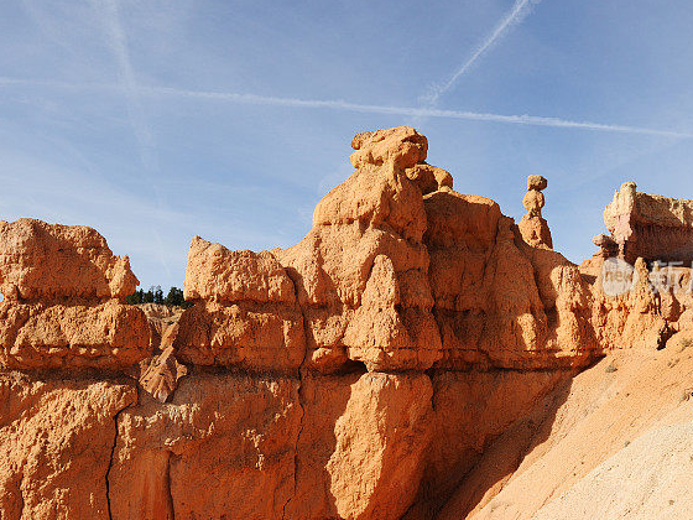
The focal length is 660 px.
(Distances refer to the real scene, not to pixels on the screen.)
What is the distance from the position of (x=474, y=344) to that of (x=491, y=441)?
10.2ft

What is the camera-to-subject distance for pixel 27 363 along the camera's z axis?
17.1m

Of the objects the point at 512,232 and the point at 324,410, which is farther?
the point at 512,232

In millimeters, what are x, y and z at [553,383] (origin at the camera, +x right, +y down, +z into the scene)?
(6684, 3972, 20944)

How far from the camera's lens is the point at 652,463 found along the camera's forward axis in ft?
42.8

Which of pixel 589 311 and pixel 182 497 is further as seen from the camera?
pixel 589 311

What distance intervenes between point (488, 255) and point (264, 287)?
26.5ft

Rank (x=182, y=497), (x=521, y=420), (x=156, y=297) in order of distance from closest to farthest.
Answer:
(x=182, y=497) → (x=521, y=420) → (x=156, y=297)

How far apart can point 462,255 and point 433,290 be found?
1.64 meters

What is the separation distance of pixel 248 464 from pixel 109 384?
13.7 ft

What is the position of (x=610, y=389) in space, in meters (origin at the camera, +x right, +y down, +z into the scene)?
(7.93, 3.88, 19.41)

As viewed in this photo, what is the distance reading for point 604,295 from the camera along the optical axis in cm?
2084

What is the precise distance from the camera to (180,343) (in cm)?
1840

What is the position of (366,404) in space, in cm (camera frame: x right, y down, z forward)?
(58, 407, 1857)

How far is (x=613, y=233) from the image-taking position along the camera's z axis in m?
42.3

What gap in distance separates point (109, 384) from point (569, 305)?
13872mm

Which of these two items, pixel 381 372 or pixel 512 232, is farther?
pixel 512 232

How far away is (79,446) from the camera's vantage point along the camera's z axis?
16637 millimetres

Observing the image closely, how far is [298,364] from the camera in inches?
755

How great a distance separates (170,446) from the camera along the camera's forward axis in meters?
17.1

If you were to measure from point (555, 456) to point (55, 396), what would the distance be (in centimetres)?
1329

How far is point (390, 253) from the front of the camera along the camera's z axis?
19906 mm

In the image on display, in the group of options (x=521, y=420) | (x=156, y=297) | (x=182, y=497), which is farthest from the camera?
(x=156, y=297)
